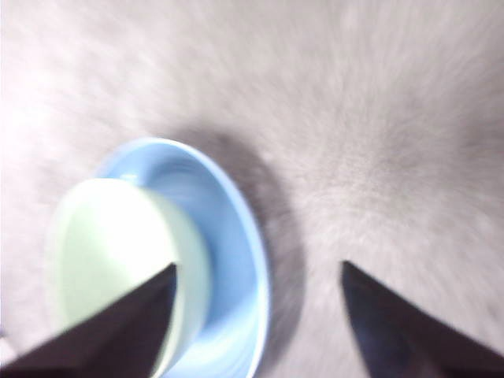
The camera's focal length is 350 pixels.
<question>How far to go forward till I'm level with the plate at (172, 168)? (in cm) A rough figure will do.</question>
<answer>15</answer>
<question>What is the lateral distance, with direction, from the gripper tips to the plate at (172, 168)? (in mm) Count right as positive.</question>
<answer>-65</answer>
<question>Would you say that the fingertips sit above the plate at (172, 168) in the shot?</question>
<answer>no</answer>
